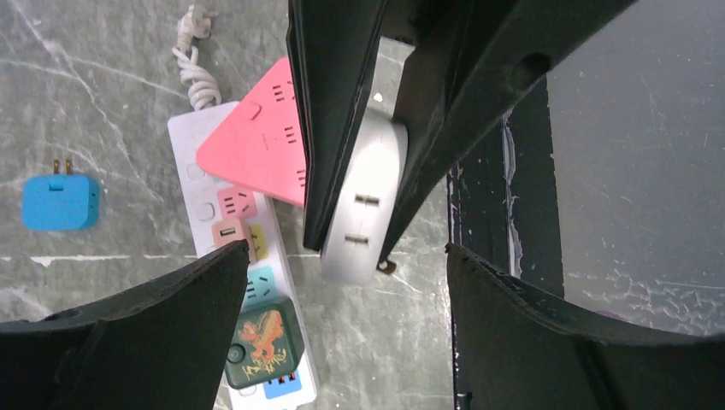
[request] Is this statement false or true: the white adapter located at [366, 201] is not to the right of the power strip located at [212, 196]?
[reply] false
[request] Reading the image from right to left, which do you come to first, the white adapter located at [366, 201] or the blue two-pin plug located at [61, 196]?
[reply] the white adapter
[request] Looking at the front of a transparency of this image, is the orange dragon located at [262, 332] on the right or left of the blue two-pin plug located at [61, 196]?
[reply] right
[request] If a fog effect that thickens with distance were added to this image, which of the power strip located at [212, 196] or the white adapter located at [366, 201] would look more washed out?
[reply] the power strip
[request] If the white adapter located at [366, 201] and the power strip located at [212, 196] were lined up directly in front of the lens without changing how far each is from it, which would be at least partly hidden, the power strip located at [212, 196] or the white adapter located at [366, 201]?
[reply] the power strip
